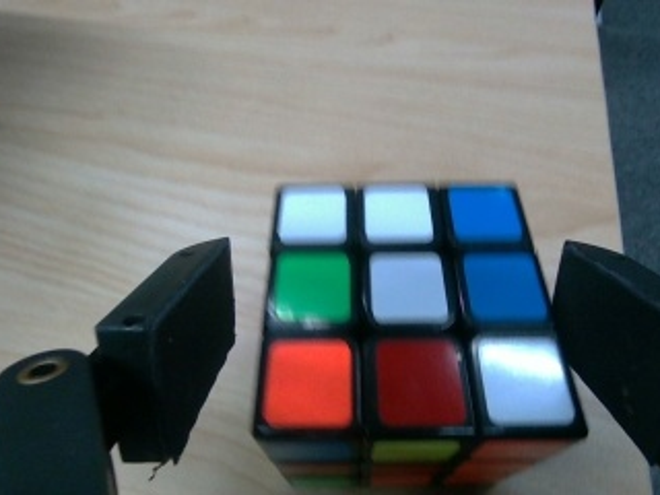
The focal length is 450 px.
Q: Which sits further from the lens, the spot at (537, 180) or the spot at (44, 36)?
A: The spot at (44, 36) is more distant.
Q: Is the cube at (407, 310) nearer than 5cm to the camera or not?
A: no
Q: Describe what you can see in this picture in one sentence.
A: A scrambled Rubik's-style cube with coloured tiles sits on a light wood-grain surface between two dark gripper fingers.
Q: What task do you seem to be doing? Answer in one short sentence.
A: I seem to be positioning my gripper to grasp a puzzle cube.
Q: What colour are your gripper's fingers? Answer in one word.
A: Black
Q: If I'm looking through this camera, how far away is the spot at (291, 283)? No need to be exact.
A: Depth: 9cm.
